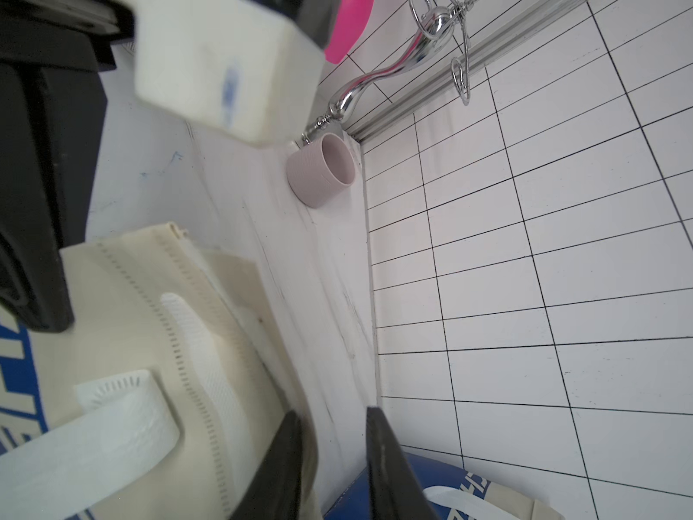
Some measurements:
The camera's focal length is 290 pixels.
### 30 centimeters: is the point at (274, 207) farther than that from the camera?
yes

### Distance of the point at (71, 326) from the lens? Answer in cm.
About 10.7 centimeters.

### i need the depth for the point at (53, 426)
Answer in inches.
Approximately 4.5 inches.

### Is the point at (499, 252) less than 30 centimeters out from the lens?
no

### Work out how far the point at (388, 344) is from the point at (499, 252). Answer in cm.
That's roughly 26.7 centimeters.

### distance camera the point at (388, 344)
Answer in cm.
It's roughly 60.6 centimeters from the lens.

